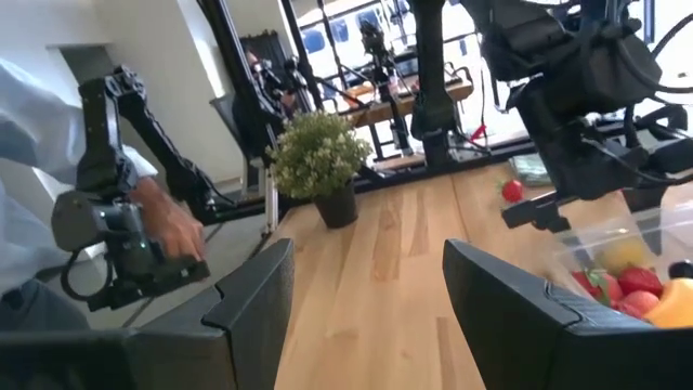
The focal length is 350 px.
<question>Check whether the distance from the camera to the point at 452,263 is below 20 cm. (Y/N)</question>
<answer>Y</answer>
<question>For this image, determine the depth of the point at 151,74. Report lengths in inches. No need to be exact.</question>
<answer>Close to 162 in.</answer>
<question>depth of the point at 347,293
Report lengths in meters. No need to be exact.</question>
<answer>Depth: 0.48 m.</answer>
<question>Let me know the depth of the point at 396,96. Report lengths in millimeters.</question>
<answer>Its depth is about 1783 mm.</answer>
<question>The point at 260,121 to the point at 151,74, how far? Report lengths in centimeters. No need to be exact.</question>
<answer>About 416 cm.</answer>
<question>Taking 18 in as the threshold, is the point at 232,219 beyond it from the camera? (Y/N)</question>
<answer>Y</answer>
